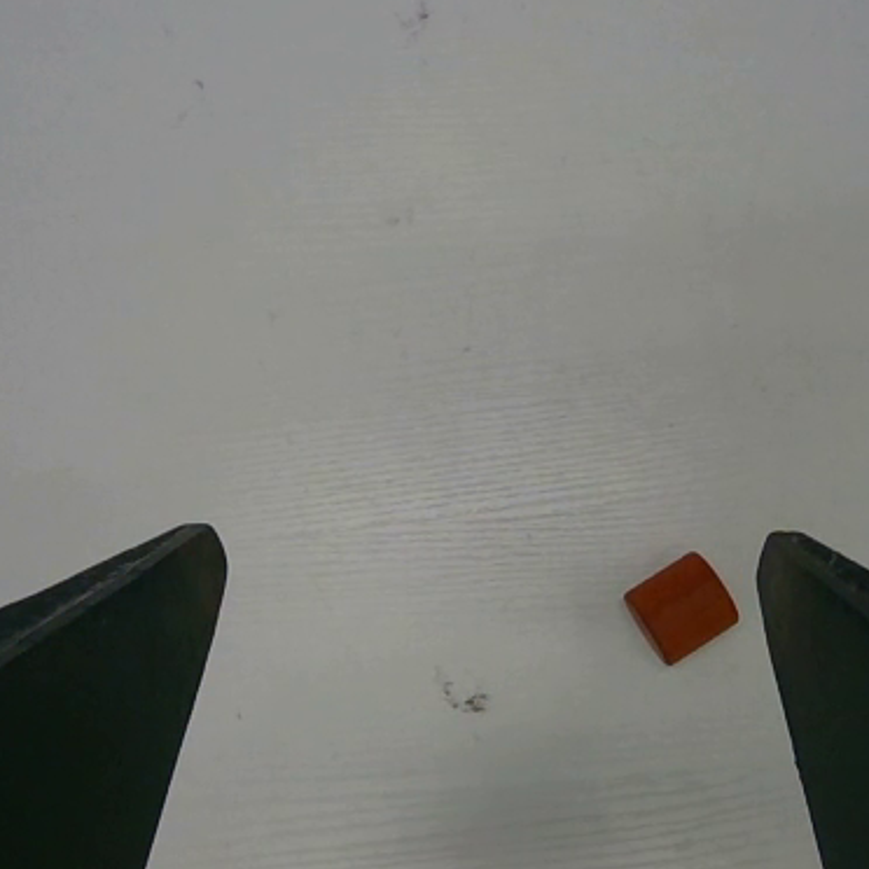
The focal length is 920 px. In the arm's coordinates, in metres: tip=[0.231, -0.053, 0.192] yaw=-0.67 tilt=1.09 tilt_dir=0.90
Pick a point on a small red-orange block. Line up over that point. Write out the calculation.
Small red-orange block: at (680, 606)
Spot straight below the gripper: (510, 596)
Error right in the image: about 0.057 m
Error up in the image: about -0.004 m
Image right, in the arm's axes = (cos(yaw), sin(yaw)) = (cos(-0.67), sin(-0.67)) = (0.784, -0.621)
Image up, in the arm's axes = (-sin(yaw), cos(yaw)) = (0.621, 0.784)
Move = error right * image right + error up * image up = 0.057 * (0.784, -0.621) + (-0.004) * (0.621, 0.784) = (0.042, -0.039) m
Goal = tip + move = (0.231, -0.053) + (0.042, -0.039) = (0.273, -0.092) m
Length of the move = sqrt(0.042^2 + (-0.039)^2) = 0.057 m
Lined up before the move (within 0.02 m)? 0.057 >= 0.02, so no
